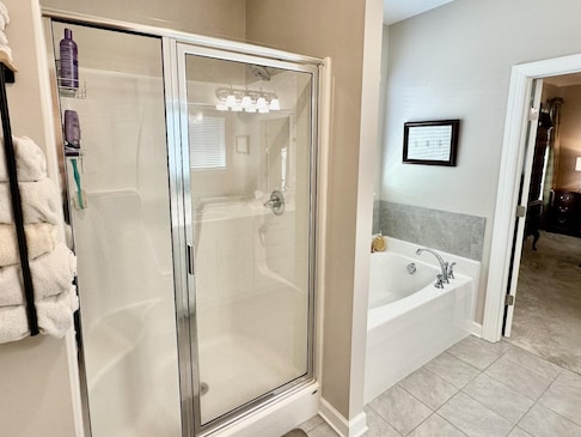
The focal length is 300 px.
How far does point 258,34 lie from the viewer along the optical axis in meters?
1.89

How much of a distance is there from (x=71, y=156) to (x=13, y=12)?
0.51 m

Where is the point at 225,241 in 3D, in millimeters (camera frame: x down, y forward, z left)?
(141, 1973, 446)

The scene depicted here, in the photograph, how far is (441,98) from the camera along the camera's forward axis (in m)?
2.59

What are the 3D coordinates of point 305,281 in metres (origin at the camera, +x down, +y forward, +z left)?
(0.35, 1.75, -0.07)

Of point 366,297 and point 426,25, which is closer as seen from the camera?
point 366,297

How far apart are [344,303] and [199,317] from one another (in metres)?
0.83

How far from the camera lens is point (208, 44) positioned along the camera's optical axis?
1140mm

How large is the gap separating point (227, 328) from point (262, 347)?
0.26 metres

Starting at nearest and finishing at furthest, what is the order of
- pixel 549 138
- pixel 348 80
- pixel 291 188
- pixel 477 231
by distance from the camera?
pixel 348 80 → pixel 291 188 → pixel 477 231 → pixel 549 138

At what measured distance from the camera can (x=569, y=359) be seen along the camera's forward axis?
237 cm

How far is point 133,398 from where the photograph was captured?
1507mm

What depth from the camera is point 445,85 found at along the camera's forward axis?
2.56 meters

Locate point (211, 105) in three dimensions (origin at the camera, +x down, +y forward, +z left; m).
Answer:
(-0.65, 1.61, 0.46)

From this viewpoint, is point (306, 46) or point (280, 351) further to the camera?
point (280, 351)

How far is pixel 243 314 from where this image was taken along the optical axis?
6.66 feet

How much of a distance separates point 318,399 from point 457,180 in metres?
2.01

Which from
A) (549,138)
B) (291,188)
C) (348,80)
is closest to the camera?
(348,80)

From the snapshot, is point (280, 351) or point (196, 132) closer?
point (196, 132)

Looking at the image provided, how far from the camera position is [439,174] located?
2.72 m

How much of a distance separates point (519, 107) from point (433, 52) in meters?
0.85

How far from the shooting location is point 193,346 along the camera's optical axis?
4.77 ft

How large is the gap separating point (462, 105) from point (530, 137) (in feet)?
1.71
